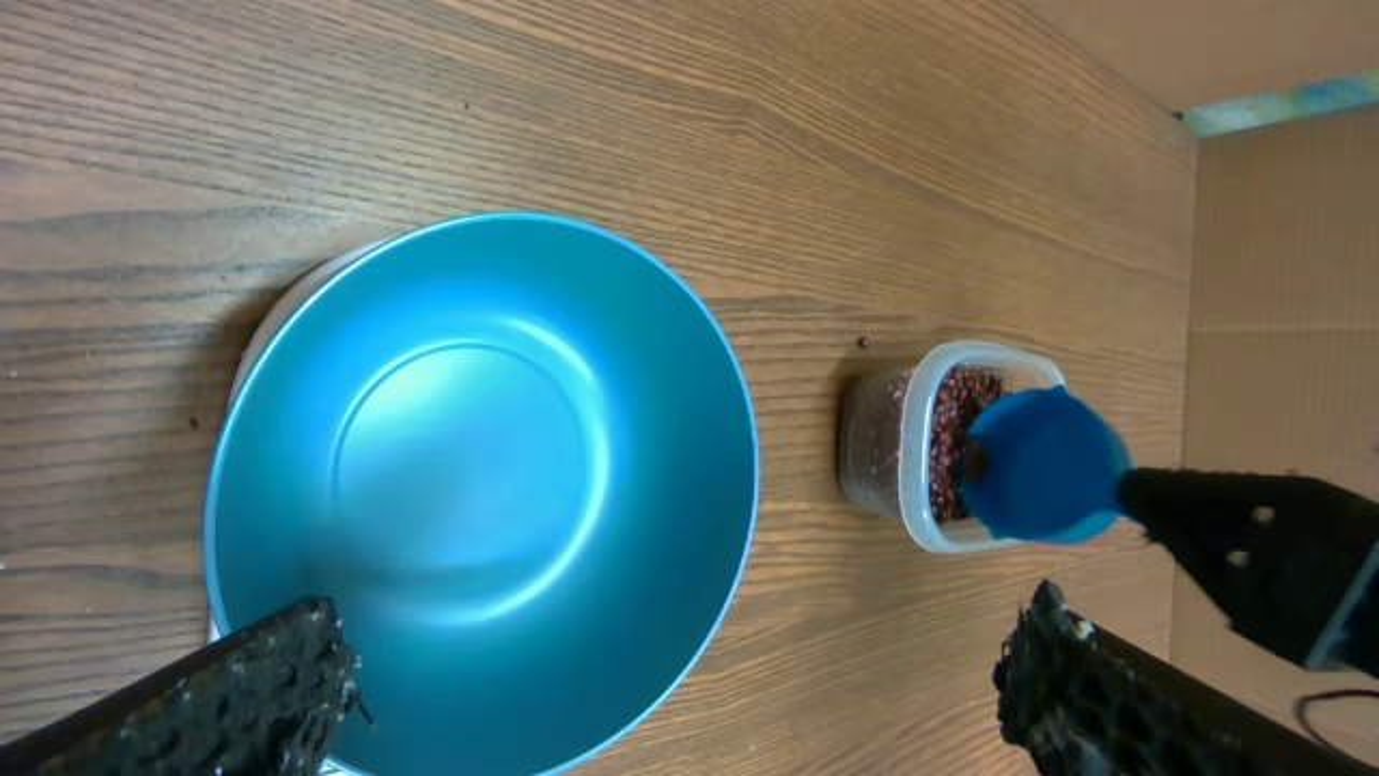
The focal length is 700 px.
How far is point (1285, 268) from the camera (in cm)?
70.0
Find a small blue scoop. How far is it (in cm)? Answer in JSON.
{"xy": [1046, 473], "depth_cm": 37.7}
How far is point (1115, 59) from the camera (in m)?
0.61
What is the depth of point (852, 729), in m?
0.45
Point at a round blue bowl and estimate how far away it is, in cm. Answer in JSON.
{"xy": [490, 462], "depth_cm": 26.4}
